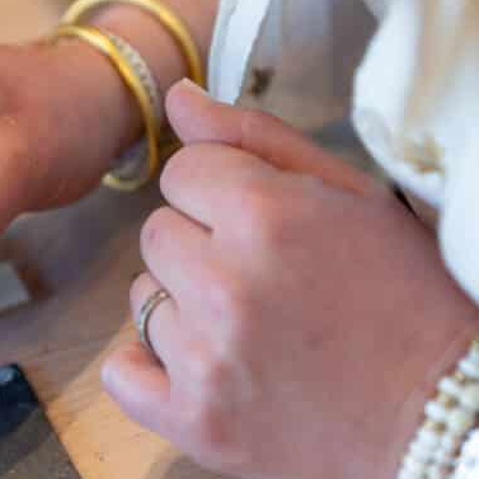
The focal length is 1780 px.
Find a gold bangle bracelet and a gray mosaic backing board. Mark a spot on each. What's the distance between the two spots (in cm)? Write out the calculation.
Gold bangle bracelet: at (135, 92), depth: about 60.4 cm
Gray mosaic backing board: at (1, 452), depth: about 52.5 cm
Difference in the image plane: about 11.8 cm
Depth difference = 60.4 - 52.5 = 7.9 cm
Distance = sqrt(difference in the image plane^2 + depth difference^2) = sqrt(11.8^2 + 7.9^2) = 14.2 cm
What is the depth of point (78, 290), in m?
0.59
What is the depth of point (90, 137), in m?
0.59
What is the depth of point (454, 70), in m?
0.46
